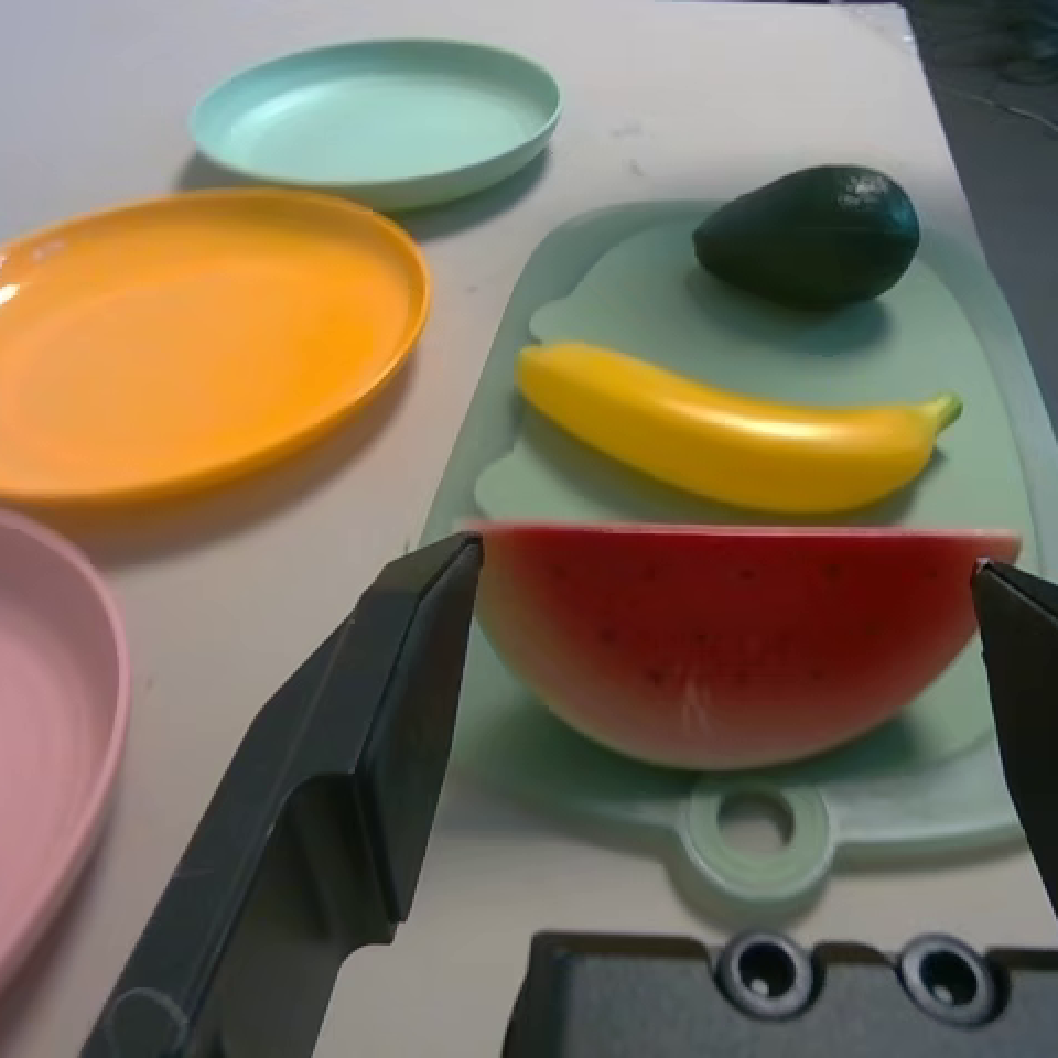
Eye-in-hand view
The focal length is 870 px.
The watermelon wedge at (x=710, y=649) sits 198 millimeters from the camera.
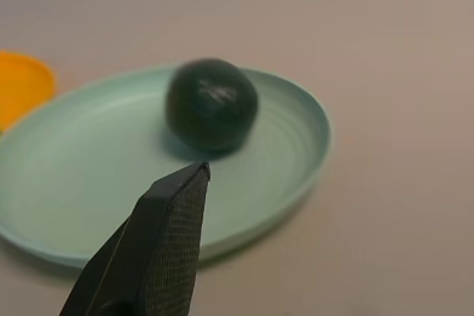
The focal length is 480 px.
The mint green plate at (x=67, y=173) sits 280 millimeters from the camera.
